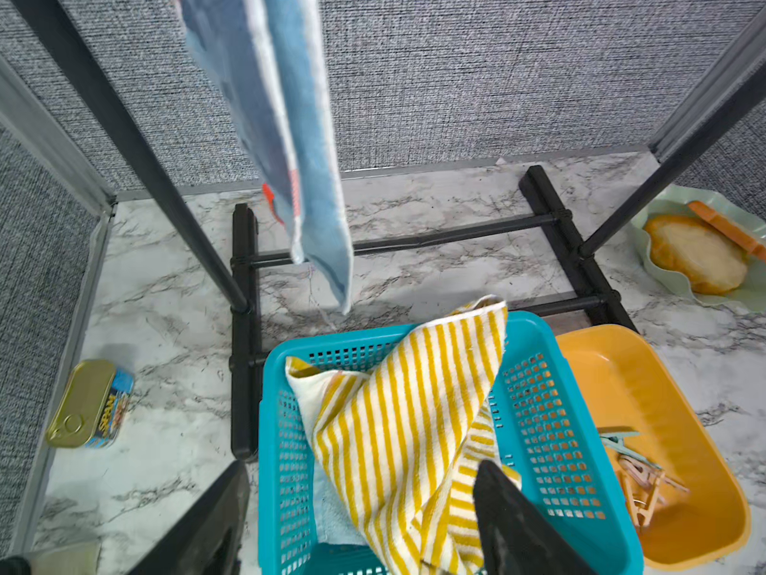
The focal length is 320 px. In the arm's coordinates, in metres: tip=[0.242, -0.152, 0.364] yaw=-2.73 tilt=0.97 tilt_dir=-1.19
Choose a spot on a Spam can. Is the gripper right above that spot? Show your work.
Spam can: at (94, 402)
Spot straight below the gripper: (342, 478)
Error right in the image ≈ -0.300 m
Error up in the image ≈ 0.075 m
Image right, in the arm's axes = (cos(yaw), sin(yaw)) = (cos(-2.73), sin(-2.73)) = (-0.916, -0.400)
Image up, in the arm's axes = (-sin(yaw), cos(yaw)) = (0.400, -0.916)
Move = error right * image right + error up * image up = -0.300 * (-0.916, -0.400) + 0.075 * (0.400, -0.916) = (0.305, 0.051) m
New position = tip + move = (0.242, -0.152) + (0.305, 0.051) = (0.547, -0.101) m
Distance to move = sqrt(0.305^2 + 0.051^2) = 0.309 m
Lined up (within 0.02 m)? 0.309 >= 0.02, so no
